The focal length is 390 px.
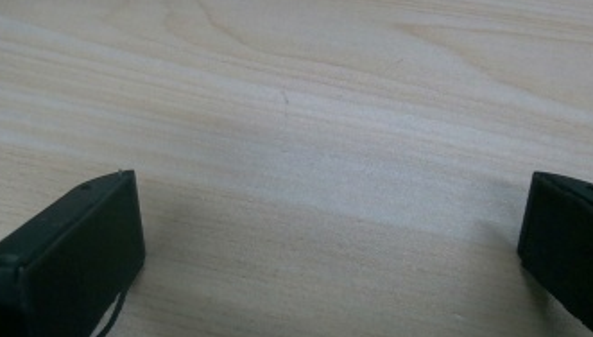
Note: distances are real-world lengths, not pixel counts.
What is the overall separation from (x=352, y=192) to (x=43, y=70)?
0.133 m

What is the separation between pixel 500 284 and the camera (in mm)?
118

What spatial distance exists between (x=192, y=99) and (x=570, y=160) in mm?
138

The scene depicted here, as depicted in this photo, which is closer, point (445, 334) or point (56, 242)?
point (56, 242)

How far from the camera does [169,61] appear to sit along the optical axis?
0.518 feet

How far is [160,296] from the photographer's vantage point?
0.117 meters

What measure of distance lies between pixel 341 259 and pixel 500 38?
0.116 m

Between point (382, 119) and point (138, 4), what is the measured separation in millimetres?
121

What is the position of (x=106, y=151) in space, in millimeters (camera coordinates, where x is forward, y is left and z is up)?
(139, 68, 6)

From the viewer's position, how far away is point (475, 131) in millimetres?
141

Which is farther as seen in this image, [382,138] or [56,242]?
[382,138]

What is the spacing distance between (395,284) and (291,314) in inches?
1.27

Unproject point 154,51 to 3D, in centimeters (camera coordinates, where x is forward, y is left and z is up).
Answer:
(16.1, 5.9, 4.9)

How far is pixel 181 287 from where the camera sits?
0.118 m

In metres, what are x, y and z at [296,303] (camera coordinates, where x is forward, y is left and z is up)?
(0.116, 0.000, -0.040)

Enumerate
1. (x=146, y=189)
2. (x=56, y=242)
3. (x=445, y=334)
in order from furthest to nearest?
(x=146, y=189) > (x=445, y=334) > (x=56, y=242)

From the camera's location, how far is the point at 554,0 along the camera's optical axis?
17.1 centimetres

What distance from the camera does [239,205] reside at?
129mm

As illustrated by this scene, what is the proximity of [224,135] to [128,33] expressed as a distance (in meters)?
0.070

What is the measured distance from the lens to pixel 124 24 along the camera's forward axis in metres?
0.168

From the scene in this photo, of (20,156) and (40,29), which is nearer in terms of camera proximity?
(20,156)

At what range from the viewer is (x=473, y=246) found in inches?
4.83

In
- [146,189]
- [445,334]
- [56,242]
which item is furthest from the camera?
[146,189]
